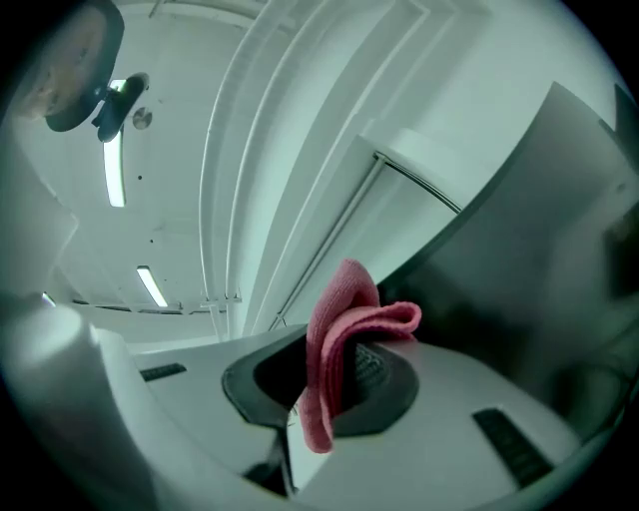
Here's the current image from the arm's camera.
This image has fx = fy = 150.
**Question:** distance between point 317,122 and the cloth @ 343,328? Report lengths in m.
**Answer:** The straight-line distance between point 317,122 and the cloth @ 343,328 is 0.85 meters.

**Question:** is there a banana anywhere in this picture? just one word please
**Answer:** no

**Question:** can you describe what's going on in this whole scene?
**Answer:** a fisheye view looks across a mostly white room with long lights up on the ceiling. in the foreground, a folded pinkish-red cloth sits at a dark gripper piece on a pale base. a large glossy grey curved surface fills much of the right side.

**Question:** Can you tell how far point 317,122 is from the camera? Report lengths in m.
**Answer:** As far as I can tell, point 317,122 is 0.60 meters from the camera.

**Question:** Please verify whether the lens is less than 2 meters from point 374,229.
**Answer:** yes

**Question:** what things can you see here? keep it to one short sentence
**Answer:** a pink cloth, a dark gripper piece, ceiling lights, a metal rail, white walls and a shiny grey curved surface.

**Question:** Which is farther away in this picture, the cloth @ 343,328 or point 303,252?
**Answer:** Looking at the cloth @ 343,328 and point 303,252, the one further back is point 303,252.

